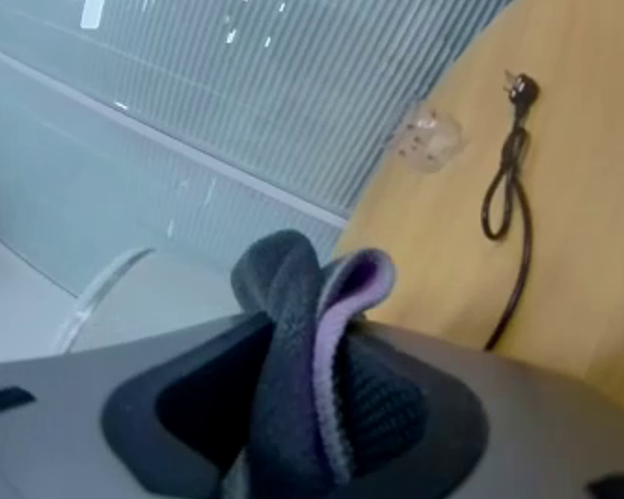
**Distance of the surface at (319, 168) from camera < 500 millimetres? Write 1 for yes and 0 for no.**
0

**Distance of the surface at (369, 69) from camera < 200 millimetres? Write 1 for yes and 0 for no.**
0

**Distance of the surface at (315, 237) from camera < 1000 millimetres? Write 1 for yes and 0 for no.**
1

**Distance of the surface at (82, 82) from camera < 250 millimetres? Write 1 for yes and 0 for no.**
0

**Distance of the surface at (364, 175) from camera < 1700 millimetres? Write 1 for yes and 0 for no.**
1

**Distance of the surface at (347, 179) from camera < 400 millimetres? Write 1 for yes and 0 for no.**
0

